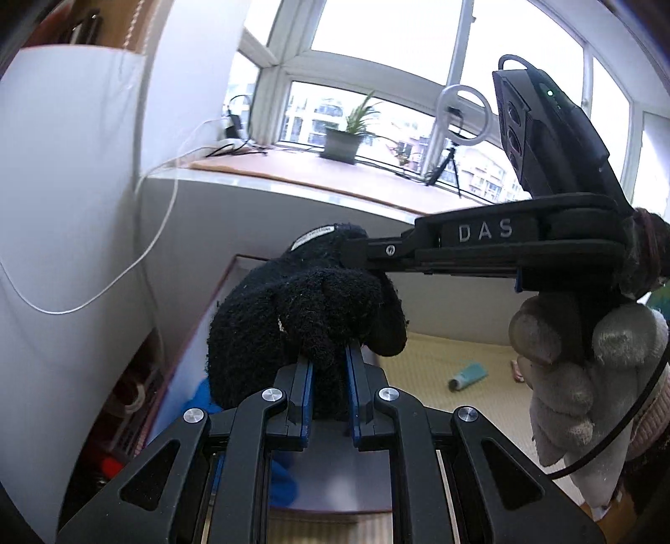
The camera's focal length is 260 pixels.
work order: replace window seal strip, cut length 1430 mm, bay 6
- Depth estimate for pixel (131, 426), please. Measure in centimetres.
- 37.7cm.
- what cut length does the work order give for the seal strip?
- the cut length is 1430 mm.
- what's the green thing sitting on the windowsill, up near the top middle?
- it's a potted plant with spiky green leaves in a gray pot.
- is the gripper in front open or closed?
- partly open, around something black and fuzzy
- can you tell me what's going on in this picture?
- a black gripper is holding a fuzzy black item over a box in a room with big curved windows, while a gray-gloved hand holds another black device marked das on the right.
